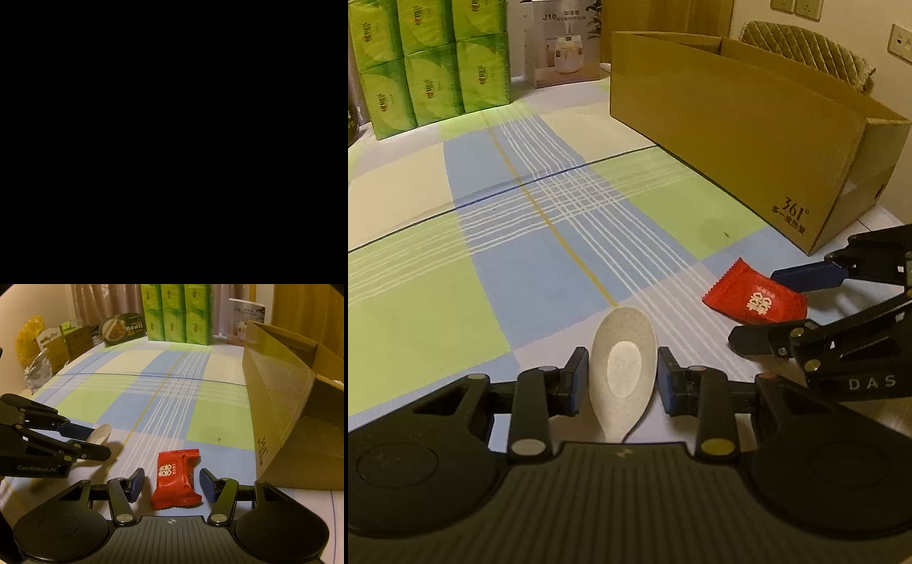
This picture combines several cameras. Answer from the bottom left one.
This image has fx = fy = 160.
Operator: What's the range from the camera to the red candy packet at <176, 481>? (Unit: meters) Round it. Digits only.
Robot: 0.13
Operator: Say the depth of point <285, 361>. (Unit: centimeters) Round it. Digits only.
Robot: 10
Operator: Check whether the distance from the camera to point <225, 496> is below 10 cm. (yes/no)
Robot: Yes.
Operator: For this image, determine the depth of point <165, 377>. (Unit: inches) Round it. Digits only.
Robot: 13
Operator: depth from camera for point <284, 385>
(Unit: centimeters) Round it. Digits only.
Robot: 11
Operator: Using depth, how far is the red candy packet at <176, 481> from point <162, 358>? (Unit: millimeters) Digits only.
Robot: 370
